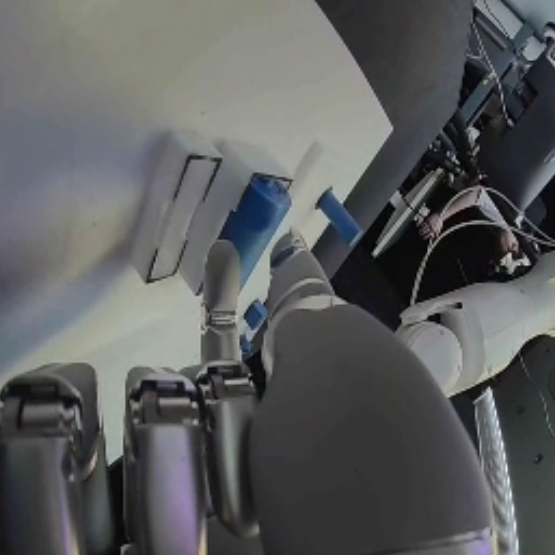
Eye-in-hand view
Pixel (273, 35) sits 0.11 metres from the camera.
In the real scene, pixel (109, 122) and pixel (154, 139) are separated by 0.02 metres, point to point.
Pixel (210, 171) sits 0.11 metres from the camera.
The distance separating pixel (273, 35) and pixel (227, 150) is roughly 0.04 metres.
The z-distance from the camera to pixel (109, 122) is 0.08 metres.
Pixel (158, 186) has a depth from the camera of 0.11 metres.
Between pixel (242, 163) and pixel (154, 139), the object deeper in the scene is pixel (242, 163).
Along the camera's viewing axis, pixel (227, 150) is 0.12 metres out.
